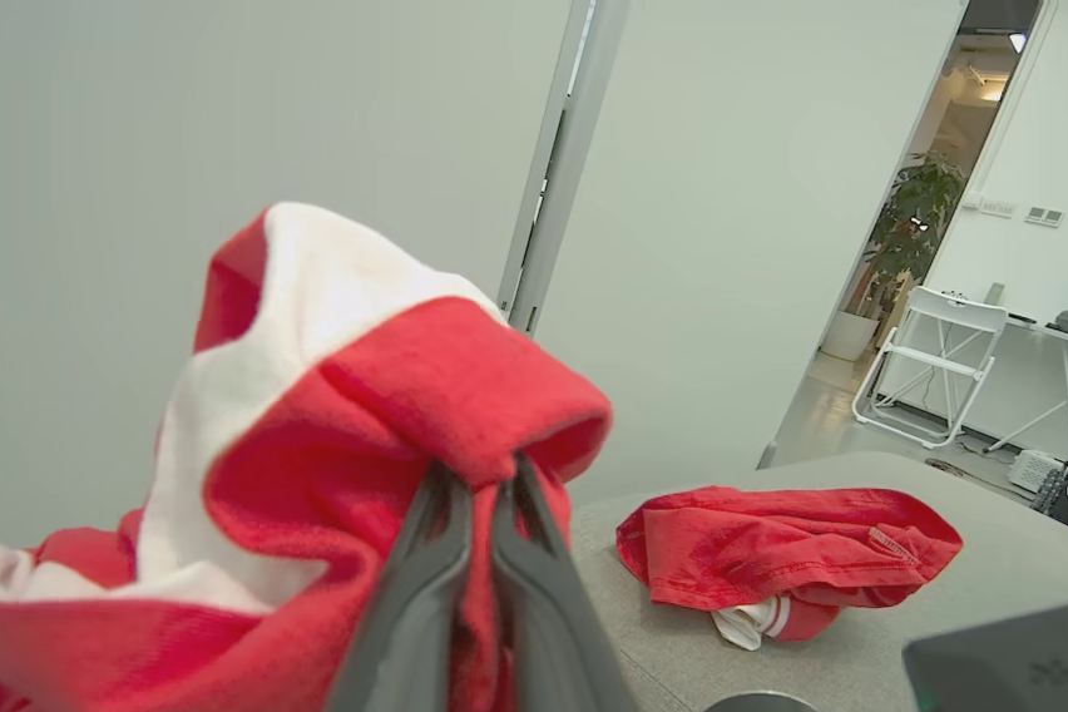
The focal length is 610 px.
Q: Give me the width of the red cloth seen at (841, 549), please. I need it in centimetres. Digits only.
A: 11.6
Q: Work out how far the red cloth seen at (841, 549) is from the camera's viewpoint. I need it in centimetres. Digits only.
A: 44.1
